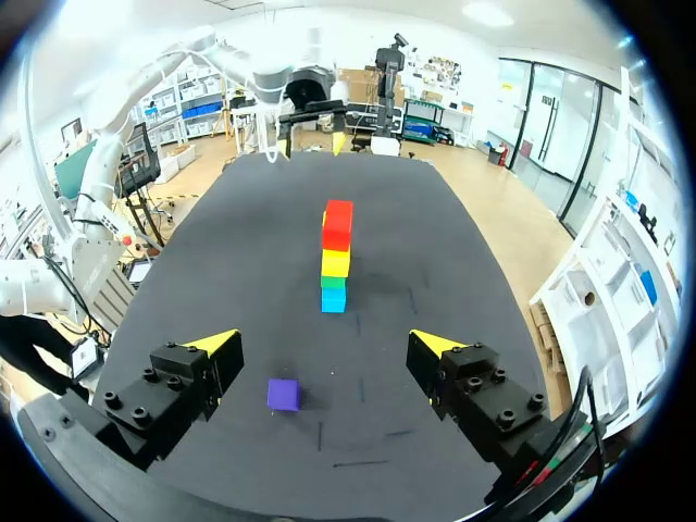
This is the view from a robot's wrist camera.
Q: To get to the red cube at (337, 228), does the small purple cube at (284, 390) need to travel up or down in the frame?
A: up
Q: Is a finger opening of 59 mm wide enough for the red cube at (337, 228)? Answer yes or no.
A: Yes
